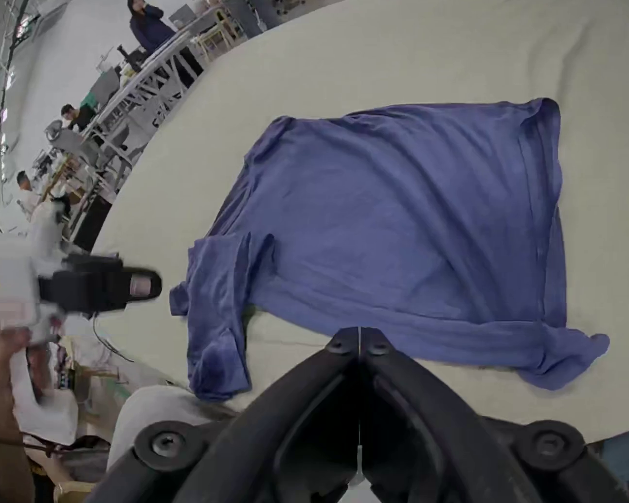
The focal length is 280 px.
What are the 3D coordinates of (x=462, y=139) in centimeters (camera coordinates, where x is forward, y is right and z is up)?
(31.6, 20.0, 15.0)

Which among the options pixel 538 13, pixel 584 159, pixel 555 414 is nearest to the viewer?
pixel 555 414

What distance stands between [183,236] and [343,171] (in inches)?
14.18

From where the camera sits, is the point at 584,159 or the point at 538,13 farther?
the point at 538,13

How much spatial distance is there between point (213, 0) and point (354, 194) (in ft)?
8.206

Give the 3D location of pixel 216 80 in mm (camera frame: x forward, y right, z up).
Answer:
(1004, -456, 711)

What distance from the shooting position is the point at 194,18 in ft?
6.525

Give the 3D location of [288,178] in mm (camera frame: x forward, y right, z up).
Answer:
(447, -44, 120)

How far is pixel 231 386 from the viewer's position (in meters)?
0.331

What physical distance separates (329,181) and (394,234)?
14.0 centimetres

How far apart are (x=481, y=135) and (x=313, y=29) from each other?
890 millimetres

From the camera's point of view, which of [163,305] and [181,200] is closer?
[163,305]

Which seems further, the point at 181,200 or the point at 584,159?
the point at 181,200

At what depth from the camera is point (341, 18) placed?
2.506ft

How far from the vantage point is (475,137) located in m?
0.305

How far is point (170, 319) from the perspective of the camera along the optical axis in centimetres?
45.7

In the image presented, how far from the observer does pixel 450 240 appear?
27.5 centimetres

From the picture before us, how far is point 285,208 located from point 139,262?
17.10 inches

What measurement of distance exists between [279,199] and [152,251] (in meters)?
0.366

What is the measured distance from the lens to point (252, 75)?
0.810 m

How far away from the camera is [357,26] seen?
0.660m

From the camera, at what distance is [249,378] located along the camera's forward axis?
33.5 centimetres

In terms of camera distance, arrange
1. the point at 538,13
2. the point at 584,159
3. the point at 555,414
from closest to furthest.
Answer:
1. the point at 555,414
2. the point at 584,159
3. the point at 538,13
